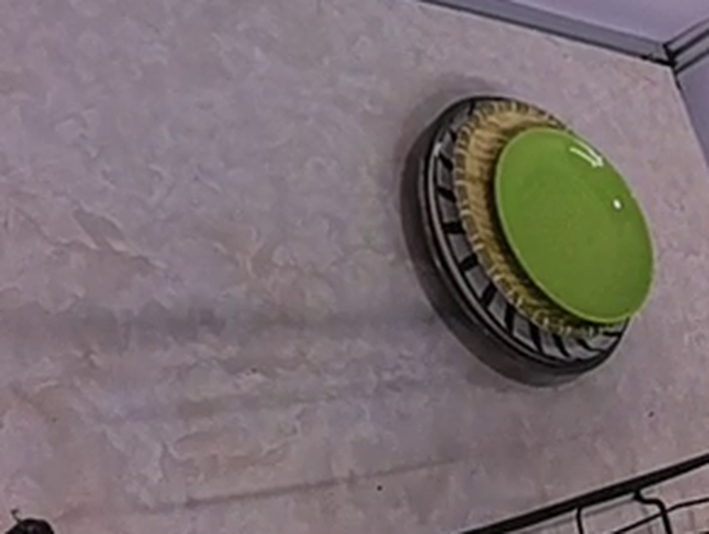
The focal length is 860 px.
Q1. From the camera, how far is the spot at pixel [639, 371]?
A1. ~65.3cm

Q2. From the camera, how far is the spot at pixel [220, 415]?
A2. ~43.5cm

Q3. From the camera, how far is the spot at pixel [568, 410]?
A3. ~59.1cm

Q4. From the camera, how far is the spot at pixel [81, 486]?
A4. ~38.0cm

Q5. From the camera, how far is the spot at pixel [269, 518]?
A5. ~43.0cm

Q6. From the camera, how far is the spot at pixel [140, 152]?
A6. ~45.9cm

